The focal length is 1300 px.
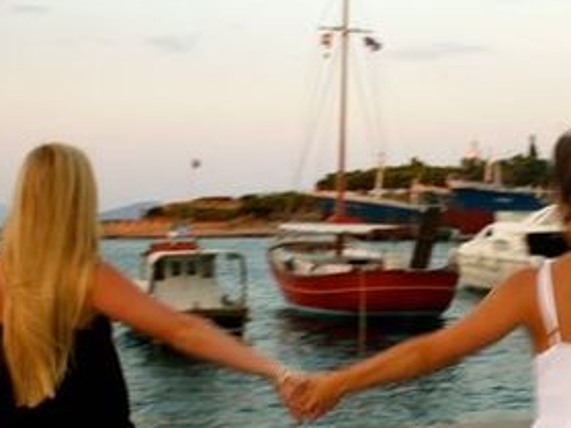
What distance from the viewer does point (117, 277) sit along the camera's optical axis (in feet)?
10.2

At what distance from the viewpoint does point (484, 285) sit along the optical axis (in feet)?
197

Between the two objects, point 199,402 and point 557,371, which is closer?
point 557,371

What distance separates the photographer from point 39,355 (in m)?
3.01

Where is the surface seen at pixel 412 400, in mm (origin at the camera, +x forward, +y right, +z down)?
(30897, 3034, 4473)

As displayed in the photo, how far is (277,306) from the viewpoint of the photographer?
58983 mm

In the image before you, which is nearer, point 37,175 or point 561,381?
point 561,381

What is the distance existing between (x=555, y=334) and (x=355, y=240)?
6459 centimetres

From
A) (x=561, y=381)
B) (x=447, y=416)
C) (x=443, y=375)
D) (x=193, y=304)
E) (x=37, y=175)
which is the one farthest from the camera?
(x=193, y=304)

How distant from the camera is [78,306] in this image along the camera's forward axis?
304 centimetres

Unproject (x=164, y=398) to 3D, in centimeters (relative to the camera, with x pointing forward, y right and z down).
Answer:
(3377, -309, 475)

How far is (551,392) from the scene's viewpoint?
2599 millimetres

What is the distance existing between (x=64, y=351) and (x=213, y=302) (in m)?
40.7

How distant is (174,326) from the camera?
316cm

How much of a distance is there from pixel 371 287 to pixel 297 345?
3.29 m

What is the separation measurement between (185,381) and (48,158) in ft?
111

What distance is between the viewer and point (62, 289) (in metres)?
3.03

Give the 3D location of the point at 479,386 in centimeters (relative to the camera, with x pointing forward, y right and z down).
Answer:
(3286, 497, 441)

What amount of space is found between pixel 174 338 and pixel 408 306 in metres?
42.1

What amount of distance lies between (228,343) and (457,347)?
0.74m

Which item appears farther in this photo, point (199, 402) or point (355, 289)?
point (355, 289)

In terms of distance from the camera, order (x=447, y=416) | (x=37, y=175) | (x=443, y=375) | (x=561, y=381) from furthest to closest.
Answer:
(x=443, y=375) → (x=447, y=416) → (x=37, y=175) → (x=561, y=381)

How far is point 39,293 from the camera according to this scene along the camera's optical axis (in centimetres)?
302
